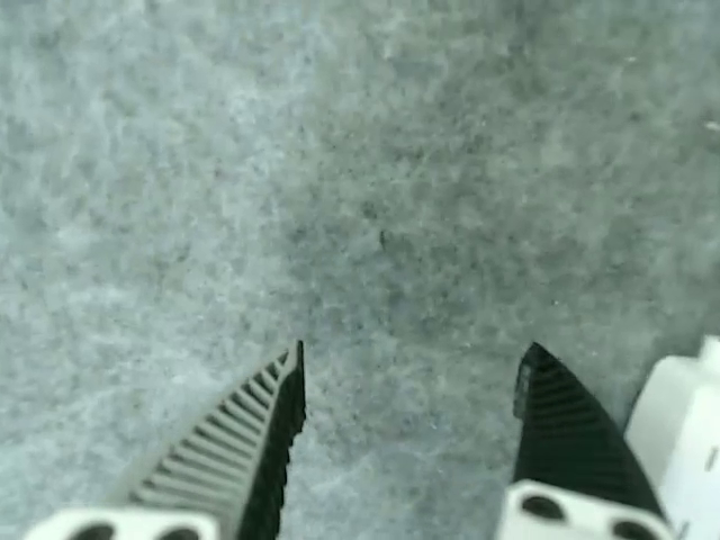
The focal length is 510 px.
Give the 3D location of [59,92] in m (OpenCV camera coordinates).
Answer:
(-0.067, -0.039, 0.113)

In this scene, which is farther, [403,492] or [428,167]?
[403,492]

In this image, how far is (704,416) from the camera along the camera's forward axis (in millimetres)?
122

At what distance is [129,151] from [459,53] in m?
0.079

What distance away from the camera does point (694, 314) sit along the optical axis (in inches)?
5.35

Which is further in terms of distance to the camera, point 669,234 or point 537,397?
point 669,234

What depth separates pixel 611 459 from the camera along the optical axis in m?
0.087

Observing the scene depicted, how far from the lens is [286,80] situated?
0.378ft

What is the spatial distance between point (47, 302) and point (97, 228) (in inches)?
0.91

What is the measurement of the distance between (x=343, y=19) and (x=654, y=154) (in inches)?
3.17

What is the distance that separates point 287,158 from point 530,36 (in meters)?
0.062

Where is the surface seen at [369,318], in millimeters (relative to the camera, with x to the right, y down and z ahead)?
(3, 13, 131)

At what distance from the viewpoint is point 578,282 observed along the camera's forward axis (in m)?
0.132

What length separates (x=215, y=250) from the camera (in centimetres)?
12.5

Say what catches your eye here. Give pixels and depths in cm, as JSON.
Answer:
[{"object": "white block", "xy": [681, 439], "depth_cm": 12.4}]

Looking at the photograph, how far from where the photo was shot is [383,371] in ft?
0.445

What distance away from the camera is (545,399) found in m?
0.104

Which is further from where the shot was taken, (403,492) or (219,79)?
(403,492)
